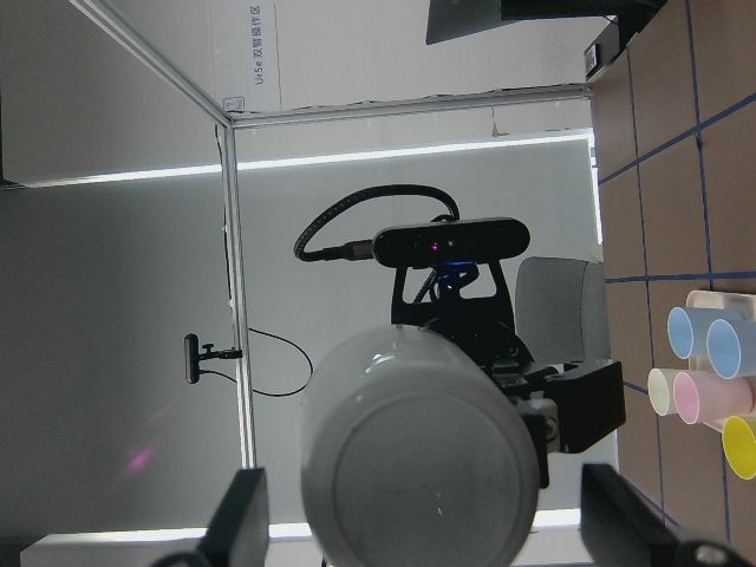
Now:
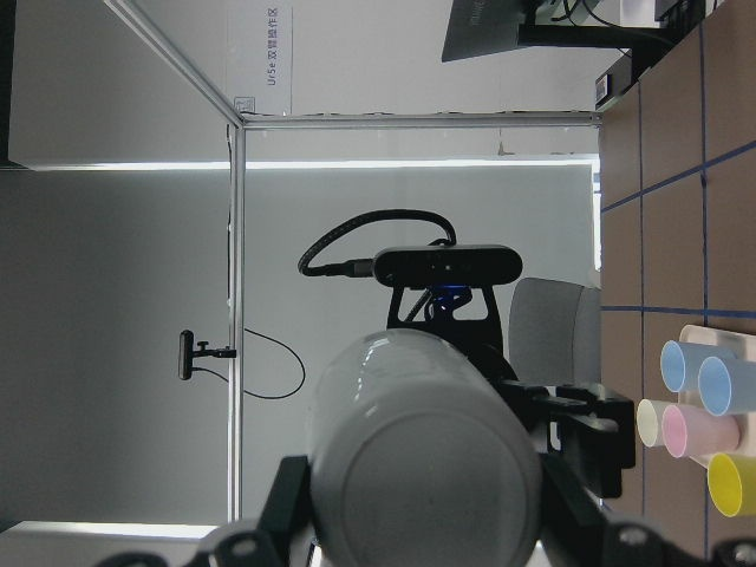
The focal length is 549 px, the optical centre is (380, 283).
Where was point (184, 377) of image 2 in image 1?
[192, 381]
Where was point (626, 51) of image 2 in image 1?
[612, 18]
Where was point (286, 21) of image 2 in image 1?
[269, 18]
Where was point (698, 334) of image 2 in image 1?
[705, 299]
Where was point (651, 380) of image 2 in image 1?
[660, 349]
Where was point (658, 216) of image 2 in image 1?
[656, 183]
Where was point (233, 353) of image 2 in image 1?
[239, 354]
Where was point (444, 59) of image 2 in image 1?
[429, 42]
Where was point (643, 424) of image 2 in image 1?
[654, 394]
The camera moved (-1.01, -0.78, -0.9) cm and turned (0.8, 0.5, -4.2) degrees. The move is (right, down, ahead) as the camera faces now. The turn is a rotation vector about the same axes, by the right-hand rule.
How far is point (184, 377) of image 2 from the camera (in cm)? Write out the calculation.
Same point in image 1: (192, 381)
Lens distortion: small
Without the rotation = (192, 381) rotated by (-0.8, -0.5, 4.2) degrees = (179, 375)
Parallax in x = 179 - 184 = -5 px, too small to triangulate
Estimated depth ≈ 141.4 cm
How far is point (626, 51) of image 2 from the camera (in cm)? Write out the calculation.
Same point in image 1: (612, 18)
Lens distortion: small
Without the rotation = (612, 18) rotated by (-0.8, -0.5, 4.2) degrees = (623, 46)
Parallax in y = 46 - 51 = -5 px, too small to triangulate
Estimated depth ≈ 120.8 cm
